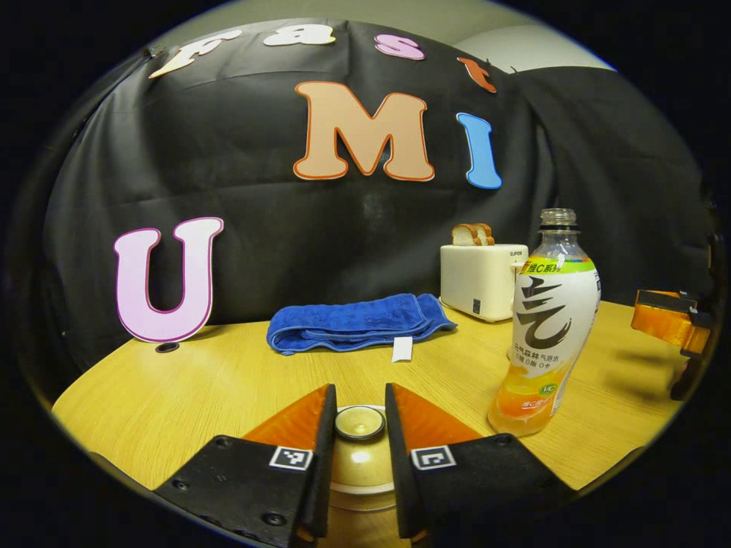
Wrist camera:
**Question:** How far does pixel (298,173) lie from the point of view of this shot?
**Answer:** I'd estimate 48.5 centimetres.

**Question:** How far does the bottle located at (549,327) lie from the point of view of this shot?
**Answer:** I'd estimate 12.1 centimetres.

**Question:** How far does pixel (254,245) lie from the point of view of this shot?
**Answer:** I'd estimate 52.3 centimetres.

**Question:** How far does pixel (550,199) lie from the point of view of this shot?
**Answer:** I'd estimate 73.5 centimetres.

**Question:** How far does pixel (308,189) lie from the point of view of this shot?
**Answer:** I'd estimate 52.3 centimetres.

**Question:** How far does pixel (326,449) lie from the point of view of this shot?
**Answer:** I'd estimate 7.4 centimetres.

